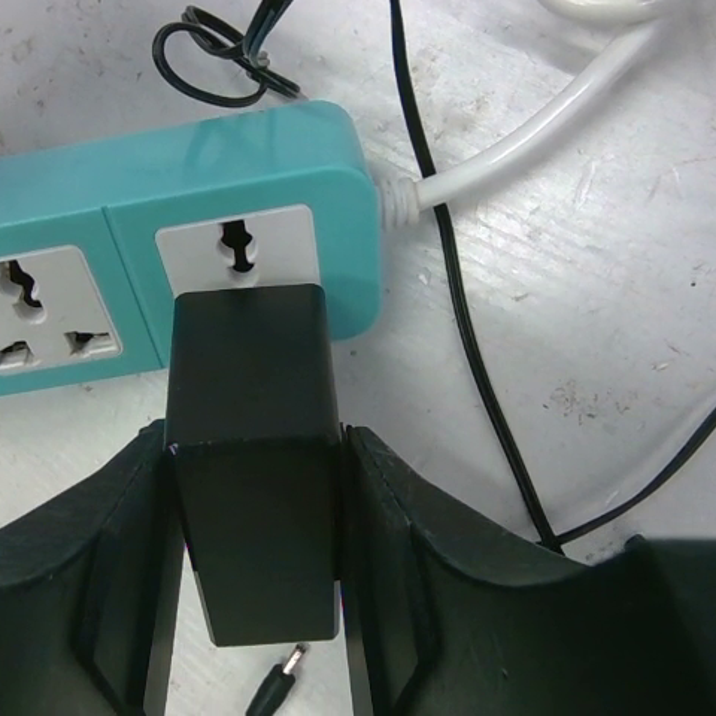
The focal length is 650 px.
**check: width of the plug < 0.06 metres? Write 1 for yes and 0 for no.**
1

**The length of the plug is what, in m?**
~0.078 metres

**How far off is the worktop located at (661, 299) from the small metal-tipped barrel connector located at (281, 673), in m?**
~0.149 metres

**Range to the socket strip, in m?**
~0.139 metres

**Need the farther of the plug and the worktop from the camera.**
the worktop

